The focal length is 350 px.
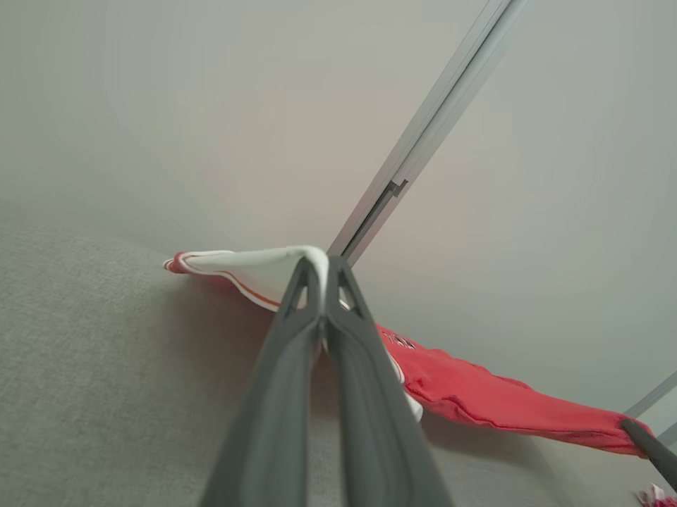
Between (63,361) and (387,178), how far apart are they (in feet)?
1.715

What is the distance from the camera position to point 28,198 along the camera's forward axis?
0.529 metres

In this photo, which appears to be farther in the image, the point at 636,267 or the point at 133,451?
the point at 636,267

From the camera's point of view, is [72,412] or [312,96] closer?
[72,412]

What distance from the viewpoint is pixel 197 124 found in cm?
51.5

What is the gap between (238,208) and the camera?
0.590 m

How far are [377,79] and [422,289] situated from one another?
0.419 m

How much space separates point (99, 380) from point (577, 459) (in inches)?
19.02

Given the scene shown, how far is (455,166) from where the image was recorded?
614 millimetres

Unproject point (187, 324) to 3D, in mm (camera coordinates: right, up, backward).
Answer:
(-115, -54, -261)

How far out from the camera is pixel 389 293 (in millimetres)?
732

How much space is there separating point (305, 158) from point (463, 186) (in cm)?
29.5

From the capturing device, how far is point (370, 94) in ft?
1.751

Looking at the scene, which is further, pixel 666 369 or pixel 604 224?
pixel 666 369

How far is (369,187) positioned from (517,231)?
12.60 inches

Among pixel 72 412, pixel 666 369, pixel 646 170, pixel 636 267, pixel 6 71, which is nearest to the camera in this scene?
pixel 72 412

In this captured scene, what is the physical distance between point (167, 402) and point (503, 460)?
0.295m

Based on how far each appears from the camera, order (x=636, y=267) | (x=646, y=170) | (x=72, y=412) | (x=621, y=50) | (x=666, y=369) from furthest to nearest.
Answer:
(x=666, y=369) > (x=636, y=267) > (x=646, y=170) > (x=621, y=50) > (x=72, y=412)

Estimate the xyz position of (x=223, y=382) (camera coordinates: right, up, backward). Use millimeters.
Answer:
(-77, -87, -232)

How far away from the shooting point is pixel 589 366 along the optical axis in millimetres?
907

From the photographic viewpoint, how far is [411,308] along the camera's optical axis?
755 mm

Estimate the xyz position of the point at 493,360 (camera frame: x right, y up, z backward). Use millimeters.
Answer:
(378, -262, -854)

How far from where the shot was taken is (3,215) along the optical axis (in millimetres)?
261
